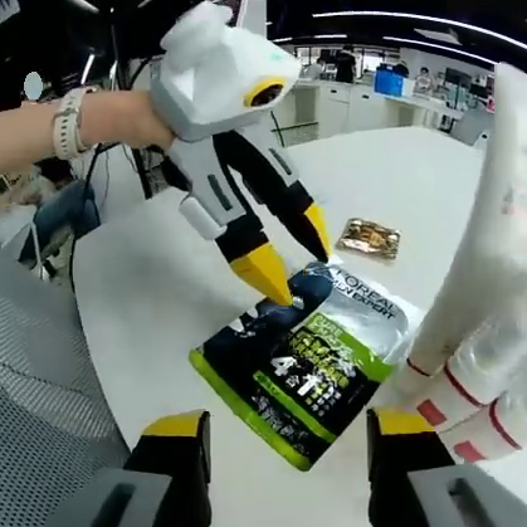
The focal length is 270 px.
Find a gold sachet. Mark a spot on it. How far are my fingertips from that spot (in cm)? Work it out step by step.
Where the fingertips would meet: pixel (312, 403), depth ≈ 12.8 cm
Gold sachet: pixel (367, 234), depth ≈ 27.6 cm
Forward = object depth - fingertip depth = 27.6 - 12.8 = 14.8 cm
Right of the fingertips ≈ 7.3 cm
Down from the fingertips ≈ -12.2 cm
Straight-line distance = √(forward² + right² + down²) = √(14.8² + 7.3² + (-12.2)²) = 20.5 cm
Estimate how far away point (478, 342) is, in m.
0.072
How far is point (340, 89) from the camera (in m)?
2.066
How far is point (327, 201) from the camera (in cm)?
32.7
